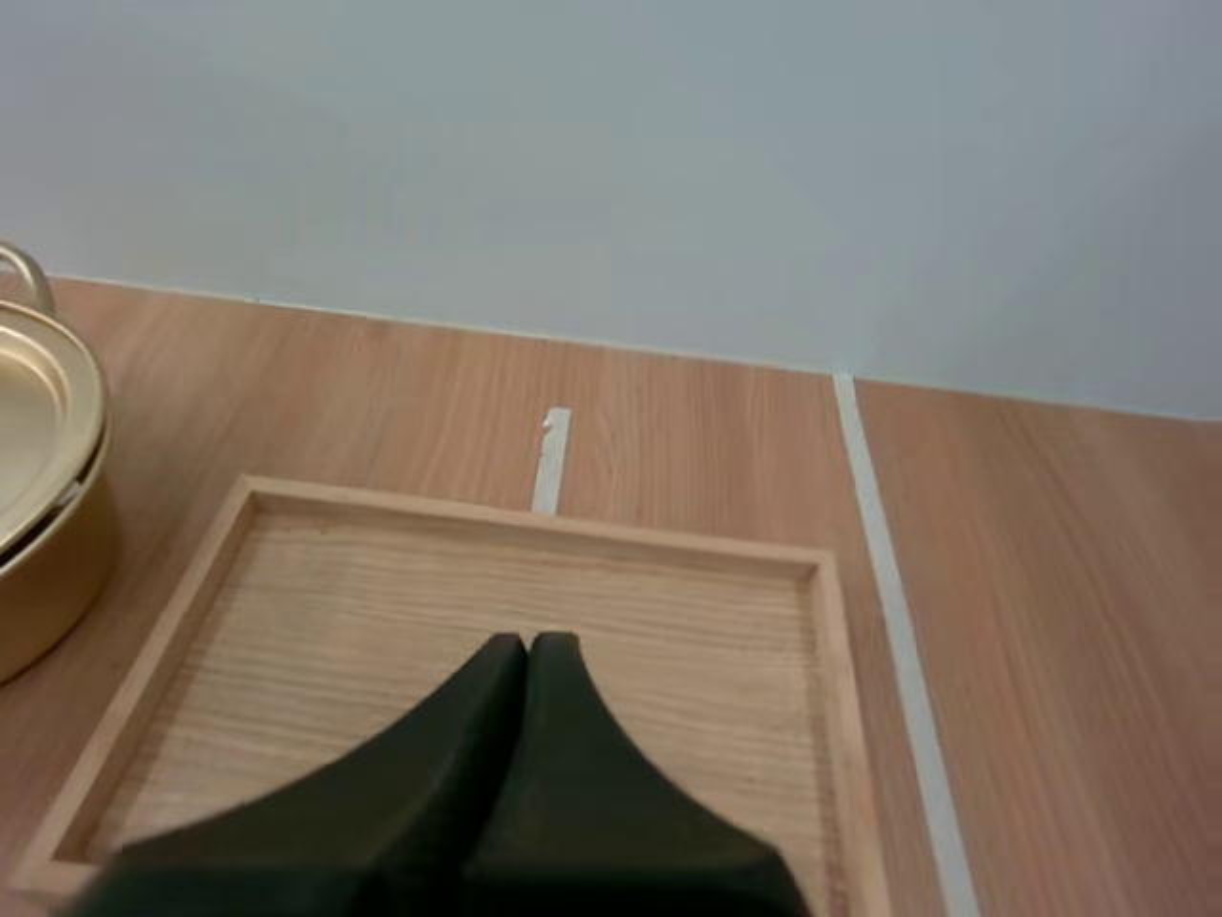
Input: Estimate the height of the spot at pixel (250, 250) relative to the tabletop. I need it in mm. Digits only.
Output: 34
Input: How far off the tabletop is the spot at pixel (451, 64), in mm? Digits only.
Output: 148
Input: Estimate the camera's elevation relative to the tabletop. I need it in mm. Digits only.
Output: 280
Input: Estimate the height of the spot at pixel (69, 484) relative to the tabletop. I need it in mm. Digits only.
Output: 74
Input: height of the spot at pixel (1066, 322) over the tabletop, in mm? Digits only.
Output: 57
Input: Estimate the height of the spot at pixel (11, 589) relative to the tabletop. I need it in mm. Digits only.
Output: 52
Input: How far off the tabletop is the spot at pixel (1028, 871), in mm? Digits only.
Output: 0
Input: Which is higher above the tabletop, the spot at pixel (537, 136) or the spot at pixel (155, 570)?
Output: spot at pixel (537, 136)
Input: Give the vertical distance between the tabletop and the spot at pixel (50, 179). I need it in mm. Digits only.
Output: 63
